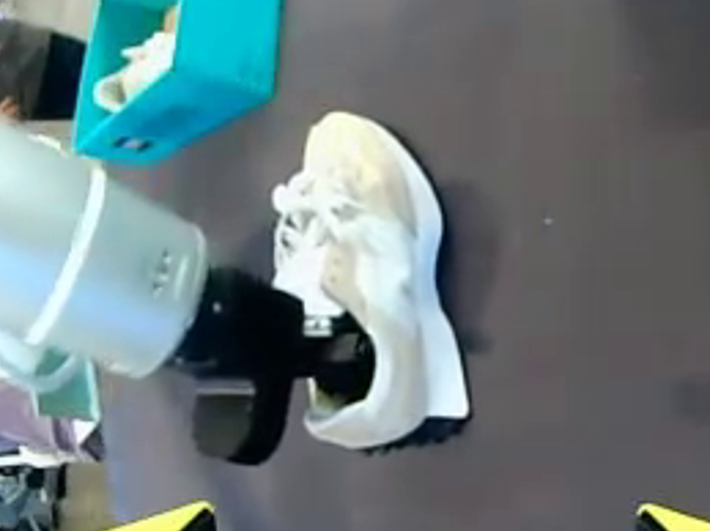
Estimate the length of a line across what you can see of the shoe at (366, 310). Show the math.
Real span ≈ 27.3 cm
Edges: (338, 112), (386, 446)
Apparent span = √((386 - 338)² + (446 - 112)²) = 337 px
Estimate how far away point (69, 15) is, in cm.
402.1
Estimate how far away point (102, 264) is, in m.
0.243
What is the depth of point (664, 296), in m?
0.355
